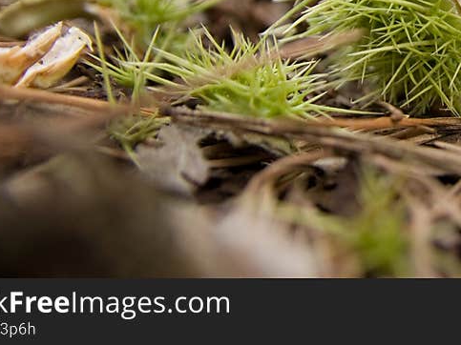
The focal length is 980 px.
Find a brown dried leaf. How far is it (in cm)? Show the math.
Location: (175, 159)
Opposite edges: (144, 142), (206, 179)
Size in the image = sqrt((206 - 144)**2 + (179 - 142)**2) = 72 px
True size ~ 1.2 cm
Depth = focal length * true size / size in the image = 980 * 1.2 / 72 = 16.3 cm
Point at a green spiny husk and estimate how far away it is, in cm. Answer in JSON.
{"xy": [413, 15], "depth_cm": 18.8}
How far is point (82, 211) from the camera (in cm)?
14.6
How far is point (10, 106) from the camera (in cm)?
17.1
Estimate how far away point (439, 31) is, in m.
0.187
